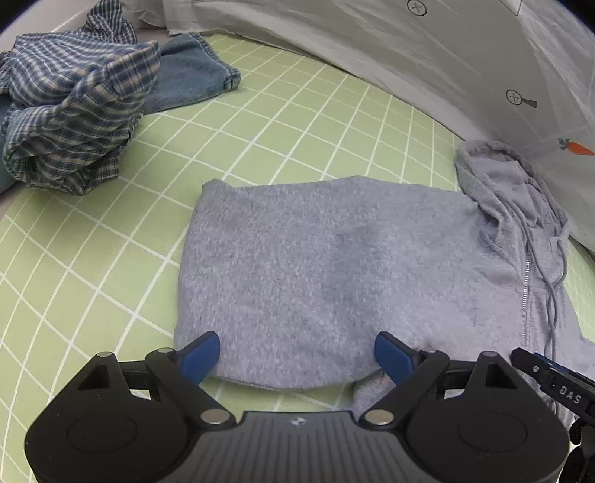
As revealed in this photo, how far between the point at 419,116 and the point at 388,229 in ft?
0.859

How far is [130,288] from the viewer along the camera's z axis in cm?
17.6

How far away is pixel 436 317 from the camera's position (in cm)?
19.8

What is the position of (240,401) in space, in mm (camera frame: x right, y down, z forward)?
(-37, 85, 166)

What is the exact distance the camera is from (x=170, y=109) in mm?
251

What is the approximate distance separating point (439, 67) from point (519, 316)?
1.188 feet

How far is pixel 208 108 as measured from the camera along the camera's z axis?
0.260m

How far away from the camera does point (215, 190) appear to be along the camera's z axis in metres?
0.203

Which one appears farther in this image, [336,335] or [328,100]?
[328,100]

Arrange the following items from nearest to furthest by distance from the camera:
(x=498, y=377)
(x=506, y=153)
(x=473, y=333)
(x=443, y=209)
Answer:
(x=498, y=377) → (x=473, y=333) → (x=443, y=209) → (x=506, y=153)

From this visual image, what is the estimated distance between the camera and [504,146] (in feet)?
1.093

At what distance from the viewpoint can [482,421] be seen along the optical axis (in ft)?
0.166

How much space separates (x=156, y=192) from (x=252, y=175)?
0.284 ft

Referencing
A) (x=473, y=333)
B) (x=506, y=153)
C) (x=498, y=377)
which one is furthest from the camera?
(x=506, y=153)

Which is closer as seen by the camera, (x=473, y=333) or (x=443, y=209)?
(x=473, y=333)

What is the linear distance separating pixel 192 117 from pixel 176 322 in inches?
8.50

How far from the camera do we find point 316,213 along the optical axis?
23.0 centimetres

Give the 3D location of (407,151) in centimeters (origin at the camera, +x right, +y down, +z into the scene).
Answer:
(13.7, -14.9, 30.1)

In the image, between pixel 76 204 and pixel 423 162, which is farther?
pixel 423 162

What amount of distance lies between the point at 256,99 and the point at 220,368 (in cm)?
29.1

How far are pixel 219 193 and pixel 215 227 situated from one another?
29 mm

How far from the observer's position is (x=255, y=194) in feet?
0.728

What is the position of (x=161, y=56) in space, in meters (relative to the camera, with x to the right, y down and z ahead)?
(-0.204, -0.327, 0.289)
